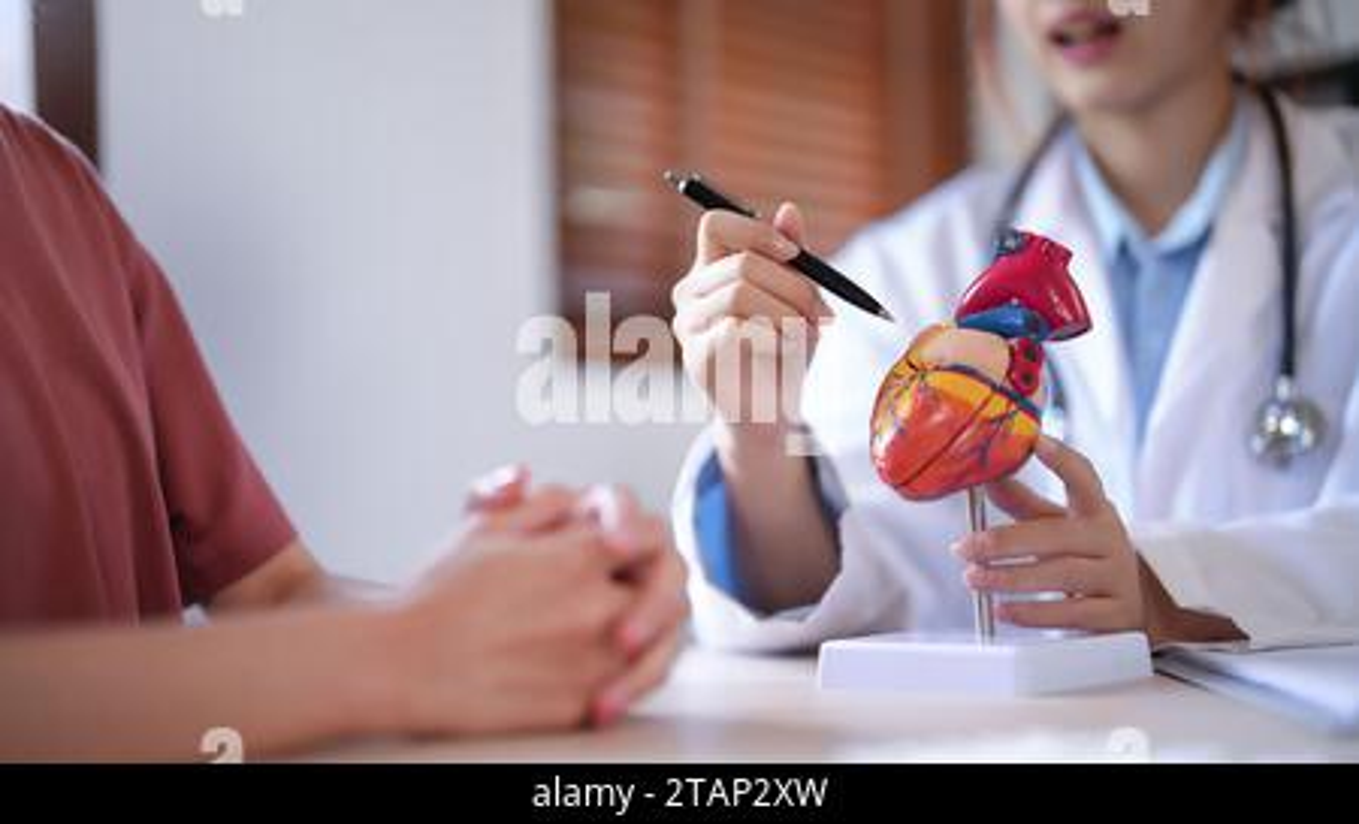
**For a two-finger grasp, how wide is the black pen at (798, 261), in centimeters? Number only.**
0.9

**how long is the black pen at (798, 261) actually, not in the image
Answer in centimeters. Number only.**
14.4

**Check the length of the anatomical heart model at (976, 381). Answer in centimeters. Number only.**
14.3

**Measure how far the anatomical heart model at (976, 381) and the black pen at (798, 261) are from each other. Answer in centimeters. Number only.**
12.8

